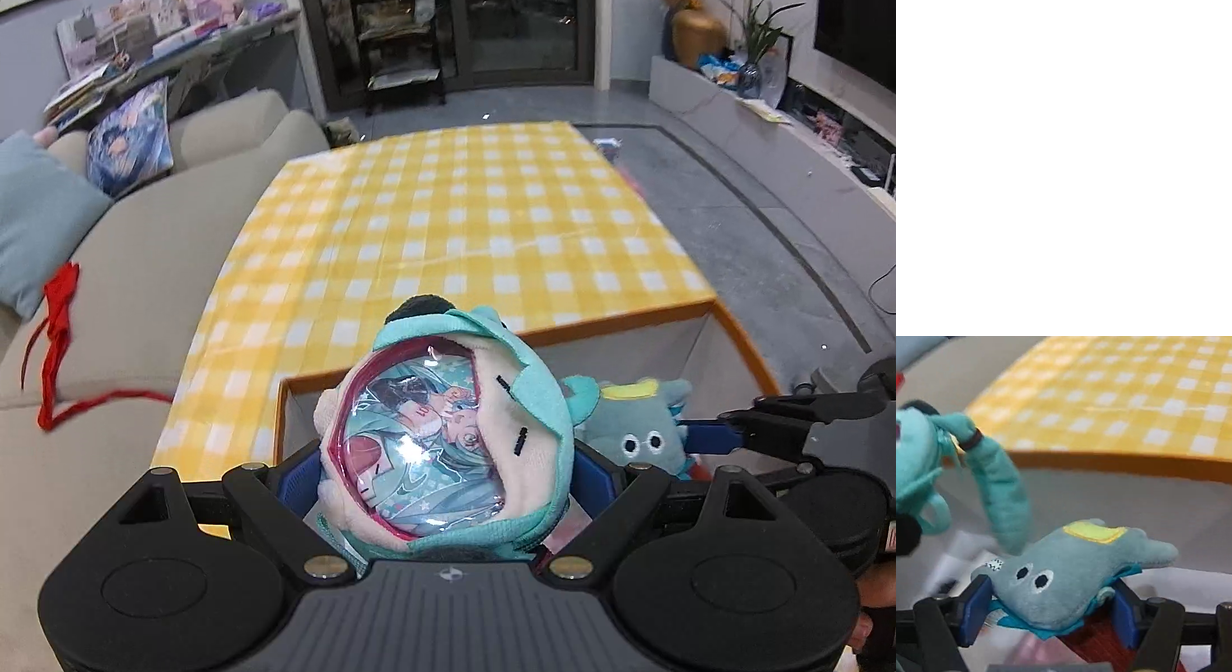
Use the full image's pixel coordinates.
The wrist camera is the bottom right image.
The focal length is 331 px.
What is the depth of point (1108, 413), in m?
0.419
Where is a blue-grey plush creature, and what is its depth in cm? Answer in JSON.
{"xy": [1055, 579], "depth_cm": 12.2}
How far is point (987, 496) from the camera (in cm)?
18.3
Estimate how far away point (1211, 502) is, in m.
0.169
